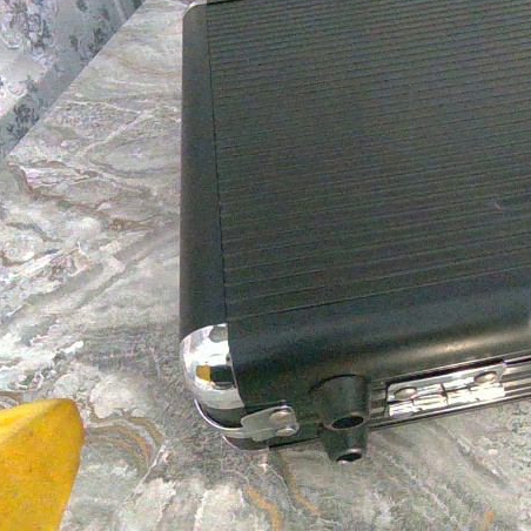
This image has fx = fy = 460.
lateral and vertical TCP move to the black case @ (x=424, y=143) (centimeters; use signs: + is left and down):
[-4, -4]
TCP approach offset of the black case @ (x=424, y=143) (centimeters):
7
